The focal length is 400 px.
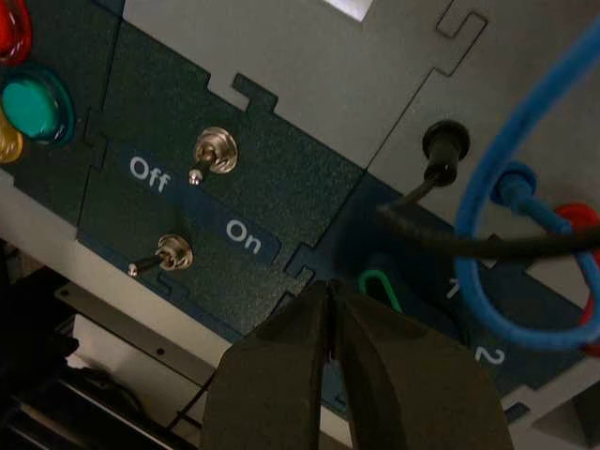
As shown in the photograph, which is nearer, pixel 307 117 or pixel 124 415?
pixel 307 117

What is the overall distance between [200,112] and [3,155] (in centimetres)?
10.2

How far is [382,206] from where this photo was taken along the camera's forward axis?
0.136 m

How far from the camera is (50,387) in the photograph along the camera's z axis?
386mm

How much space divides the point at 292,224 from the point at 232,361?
7.7 cm

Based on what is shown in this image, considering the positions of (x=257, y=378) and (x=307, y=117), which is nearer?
(x=257, y=378)

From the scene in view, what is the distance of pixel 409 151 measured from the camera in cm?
12.5

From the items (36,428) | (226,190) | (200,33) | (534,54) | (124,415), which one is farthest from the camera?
(124,415)

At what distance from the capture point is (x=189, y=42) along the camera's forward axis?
132 millimetres

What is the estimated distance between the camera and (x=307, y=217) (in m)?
0.147

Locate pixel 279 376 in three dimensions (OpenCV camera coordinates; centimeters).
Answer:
(-0.4, 2.8, 7.4)

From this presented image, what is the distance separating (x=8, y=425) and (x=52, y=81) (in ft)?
1.124

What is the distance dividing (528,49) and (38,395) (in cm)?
46.1

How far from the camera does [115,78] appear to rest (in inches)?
5.78

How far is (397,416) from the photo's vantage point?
0.069m

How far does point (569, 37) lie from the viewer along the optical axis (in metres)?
0.100

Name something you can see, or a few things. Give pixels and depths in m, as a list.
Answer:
- knob (381, 286): 0.148 m

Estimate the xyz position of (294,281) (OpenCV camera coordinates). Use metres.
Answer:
(-0.002, 0.023, 0.161)
